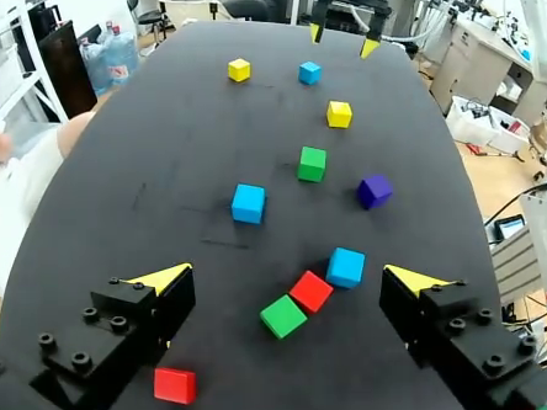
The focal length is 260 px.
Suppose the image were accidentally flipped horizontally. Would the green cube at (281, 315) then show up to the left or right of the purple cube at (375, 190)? right
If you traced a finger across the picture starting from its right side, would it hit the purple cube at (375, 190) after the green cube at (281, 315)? no
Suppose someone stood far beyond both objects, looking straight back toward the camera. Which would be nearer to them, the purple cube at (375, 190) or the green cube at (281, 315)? the purple cube
